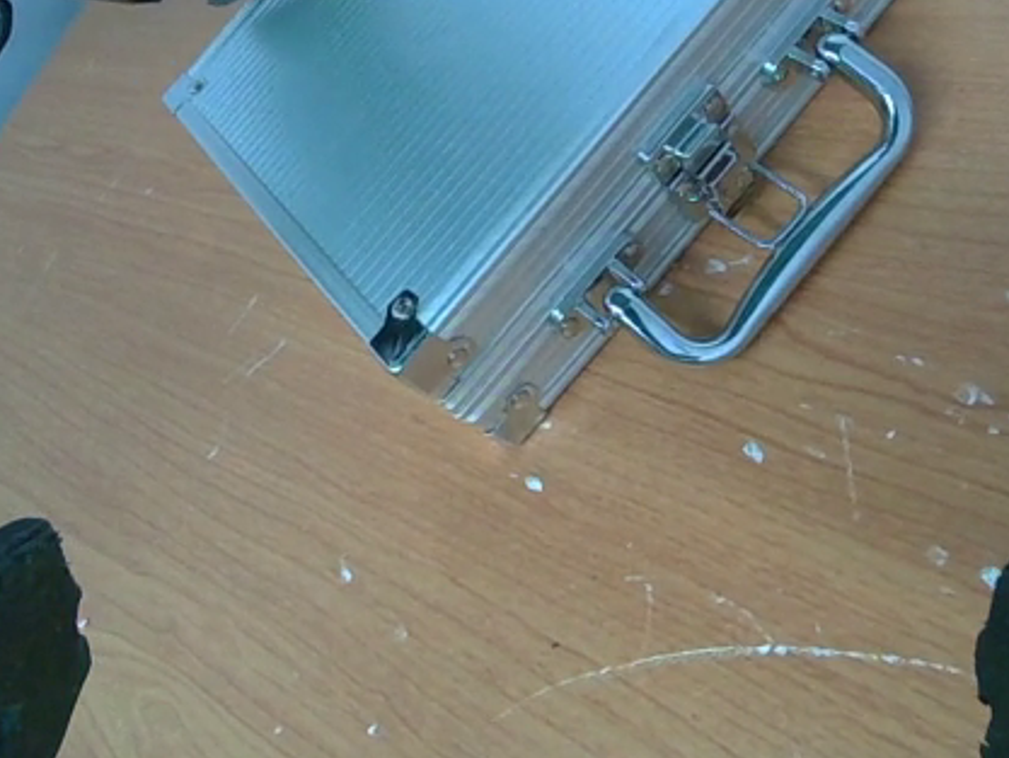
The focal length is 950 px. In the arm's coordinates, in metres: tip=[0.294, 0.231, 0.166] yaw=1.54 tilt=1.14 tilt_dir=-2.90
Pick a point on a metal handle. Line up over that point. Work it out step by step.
Metal handle: at (819, 224)
Going straight down, the gripper lands at: (896, 737)
Offset right in the image ≈ 0.007 m (measured parallel to the ground, though from here the point appears left of the landing spot)
Offset up in the image ≈ 0.127 m
Image right, in the arm's axes = (cos(yaw), sin(yaw)) = (cos(1.54), sin(1.54)) = (0.031, 1.000)
Image up, in the arm's axes = (-sin(yaw), cos(yaw)) = (-1.000, 0.031)
Move = offset right × image right + offset up × image up = 0.007 × (0.031, 1.000) + 0.127 × (-1.000, 0.031) = (-0.127, 0.011) m
Target = tip + move = (0.294, 0.231) + (-0.127, 0.011) = (0.167, 0.242) m
Length of the move = √((-0.127)² + 0.011²) = 0.127 m
Already lined up (within 0.02 m)? 0.127 ≥ 0.02, so no
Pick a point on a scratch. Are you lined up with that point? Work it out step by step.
Scratch: at (731, 652)
Going straight down, the gripper lands at: (896, 737)
Offset right in the image ≈ -0.036 m
Offset up in the image ≈ 0.021 m
Image right, in the arm's axes = (cos(yaw), sin(yaw)) = (cos(1.54), sin(1.54)) = (0.031, 1.000)
Image up, in the arm's axes = (-sin(yaw), cos(yaw)) = (-1.000, 0.031)
Move = offset right × image right + offset up × image up = -0.036 × (0.031, 1.000) + 0.021 × (-1.000, 0.031) = (-0.022, -0.035) m
Target = tip + move = (0.294, 0.231) + (-0.022, -0.035) = (0.272, 0.196) m
Length of the move = √((-0.022)² + (-0.035)²) = 0.041 m
Lined up (within 0.02 m)? 0.041 ≥ 0.02, so no
